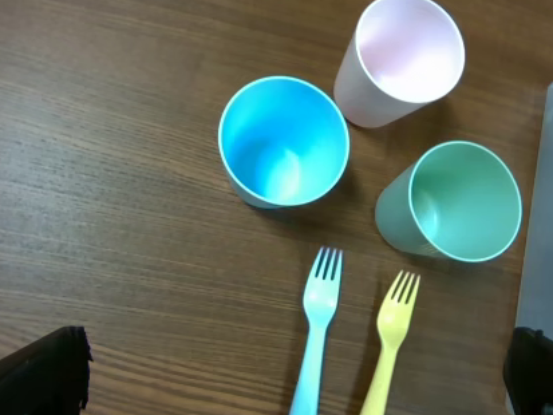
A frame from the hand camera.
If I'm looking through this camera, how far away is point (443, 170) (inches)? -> 12.1
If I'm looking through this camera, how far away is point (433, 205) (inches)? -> 13.6
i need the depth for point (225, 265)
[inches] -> 12.5
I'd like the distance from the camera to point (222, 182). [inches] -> 12.8
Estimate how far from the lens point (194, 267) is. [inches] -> 12.4
